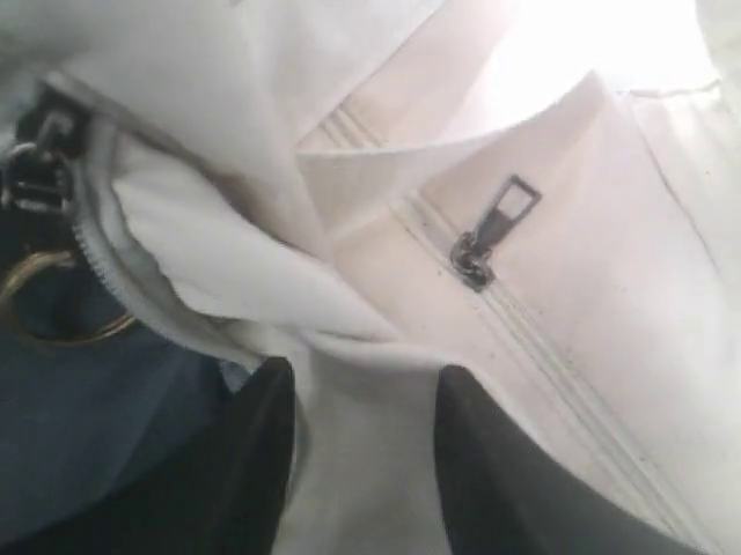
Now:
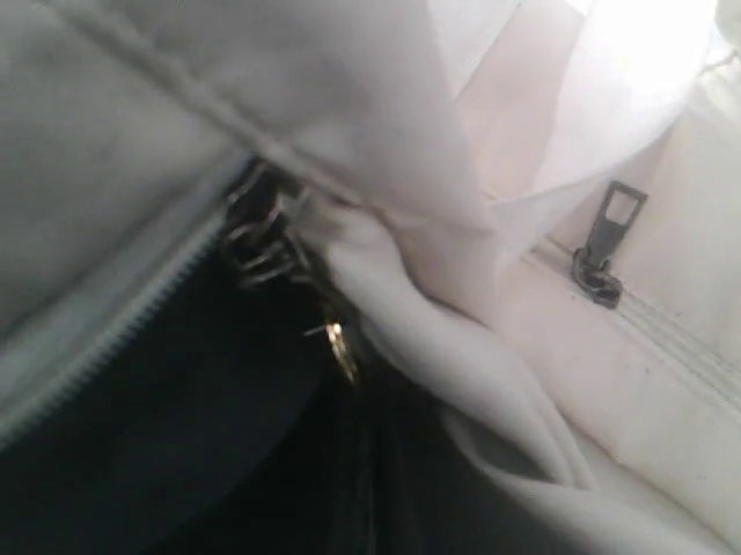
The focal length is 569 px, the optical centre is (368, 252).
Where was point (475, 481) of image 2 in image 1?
on the gripper
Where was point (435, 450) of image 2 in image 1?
on the gripper
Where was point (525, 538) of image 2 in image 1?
on the gripper
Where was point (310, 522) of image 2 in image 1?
on the gripper
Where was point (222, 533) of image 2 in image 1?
on the gripper
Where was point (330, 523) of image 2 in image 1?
on the gripper
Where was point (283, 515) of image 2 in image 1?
on the gripper
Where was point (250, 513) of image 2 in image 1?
on the gripper
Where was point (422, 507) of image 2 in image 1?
on the gripper
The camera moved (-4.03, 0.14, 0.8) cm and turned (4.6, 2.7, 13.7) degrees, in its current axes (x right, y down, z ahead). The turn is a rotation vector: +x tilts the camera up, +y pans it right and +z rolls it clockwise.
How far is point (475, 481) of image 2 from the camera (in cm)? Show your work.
In image 1: it moves with the camera, so can't triangulate
Depth by eye ≈ 7.6 cm
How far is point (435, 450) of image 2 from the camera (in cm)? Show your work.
In image 1: it moves with the camera, so can't triangulate
Depth by eye ≈ 8.3 cm
